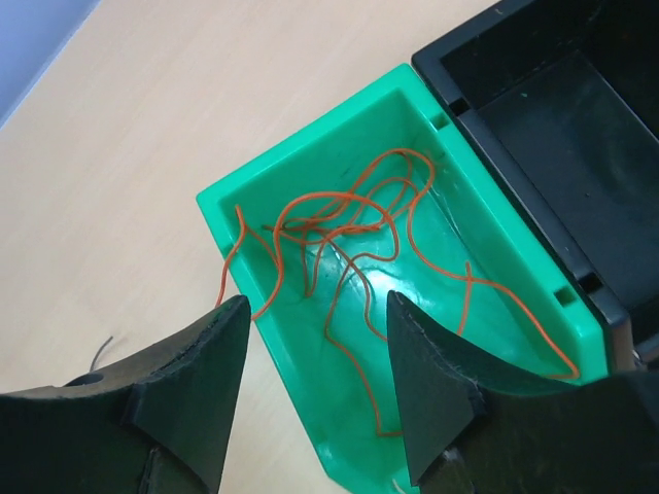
### i need the depth for the spot at (153, 304)
a. 0.095 m b. 0.280 m c. 0.163 m
b. 0.280 m

### Say which is nearer to the lens: the spot at (422, 135) or the spot at (242, 432).
a. the spot at (242, 432) b. the spot at (422, 135)
b. the spot at (422, 135)

### Tell me the distance from the viewpoint to the spot at (187, 181).
a. 0.291 m b. 0.173 m
a. 0.291 m

### does the spot at (296, 95) exceed 0.6 m in distance from the camera
a. Yes b. No
b. No

### Between the spot at (28, 107) and the spot at (187, 181), how far is it?
a. 0.175 m b. 0.091 m
a. 0.175 m

